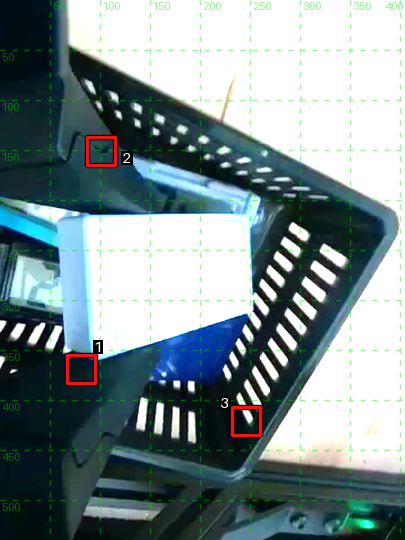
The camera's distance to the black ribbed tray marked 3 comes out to 5.7 inches.
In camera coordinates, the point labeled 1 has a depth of 3.4 inches.
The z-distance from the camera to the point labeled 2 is 2.7 inches.
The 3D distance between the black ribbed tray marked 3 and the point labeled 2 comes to 4.6 inches.
